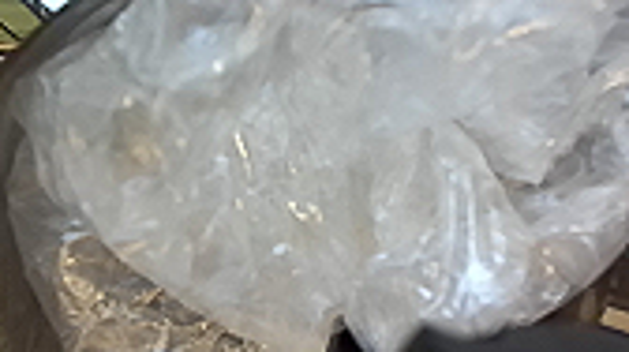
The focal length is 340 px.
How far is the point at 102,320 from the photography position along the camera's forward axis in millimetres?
157

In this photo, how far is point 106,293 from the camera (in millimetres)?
158

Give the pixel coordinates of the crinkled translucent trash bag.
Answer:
[278,177]
